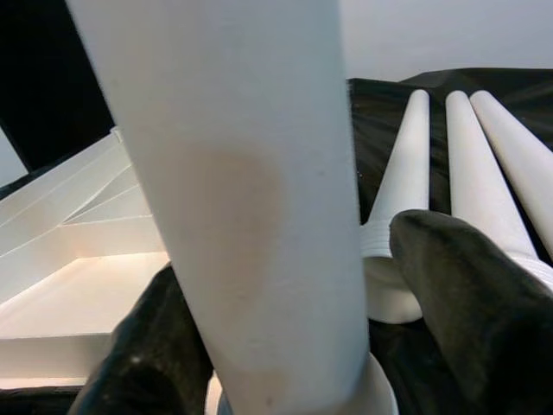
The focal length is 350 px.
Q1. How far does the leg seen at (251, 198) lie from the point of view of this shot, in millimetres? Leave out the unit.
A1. 55

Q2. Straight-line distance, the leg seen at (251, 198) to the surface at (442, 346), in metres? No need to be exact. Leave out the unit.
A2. 0.05

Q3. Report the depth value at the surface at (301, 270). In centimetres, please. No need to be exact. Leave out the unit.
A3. 6

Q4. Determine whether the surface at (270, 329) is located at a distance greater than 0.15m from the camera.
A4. no

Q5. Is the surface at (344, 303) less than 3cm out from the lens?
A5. no

